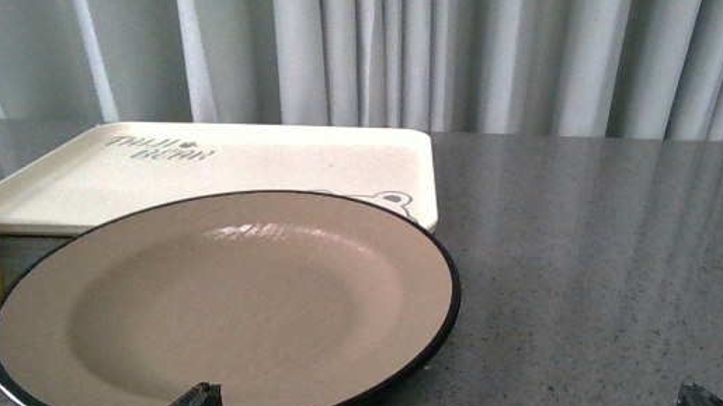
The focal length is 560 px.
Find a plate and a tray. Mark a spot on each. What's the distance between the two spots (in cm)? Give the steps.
Plate: pixel (223, 304), depth: about 32.3 cm
Tray: pixel (223, 165), depth: about 57.3 cm
Gap in the image plane: about 15.0 cm
Depth gap = 57.3 - 32.3 = 25.0 cm
Total distance = sqrt(gap in the image plane^2 + depth gap^2) = sqrt(15.0^2 + 25.0^2) = 29.2 cm
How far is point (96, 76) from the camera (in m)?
0.676
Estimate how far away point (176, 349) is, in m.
0.292
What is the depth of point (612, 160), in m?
0.616
